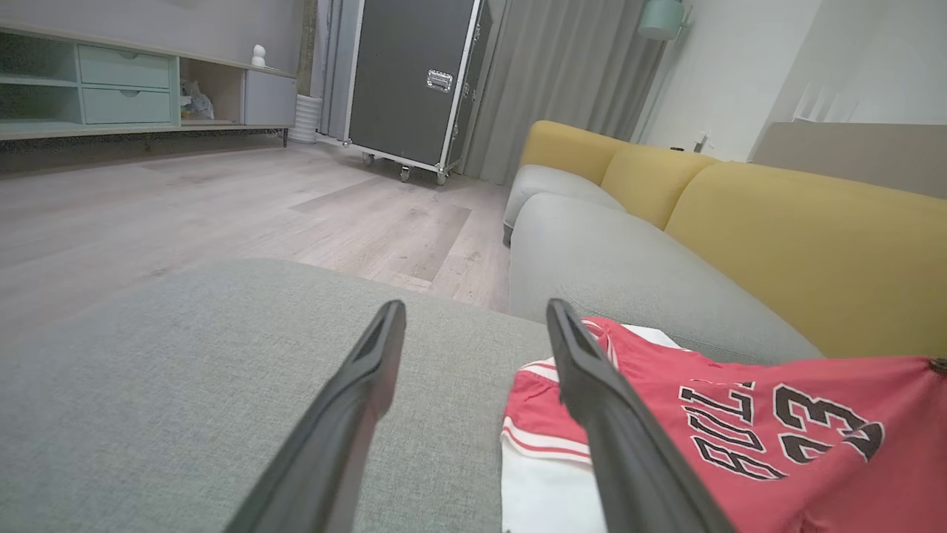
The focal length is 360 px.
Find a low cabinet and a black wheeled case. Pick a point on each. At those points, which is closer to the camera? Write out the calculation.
Low cabinet: at (110, 81), depth ≈ 132.7 cm
Black wheeled case: at (413, 74), depth ≈ 226.8 cm
Comparison: 132.7 < 226.8
Closer to the camera: low cabinet
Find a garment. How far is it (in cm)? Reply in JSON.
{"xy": [666, 363], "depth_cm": 37.3}
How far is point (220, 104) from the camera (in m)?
2.066
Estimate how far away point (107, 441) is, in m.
0.174
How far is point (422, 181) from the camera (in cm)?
269.7
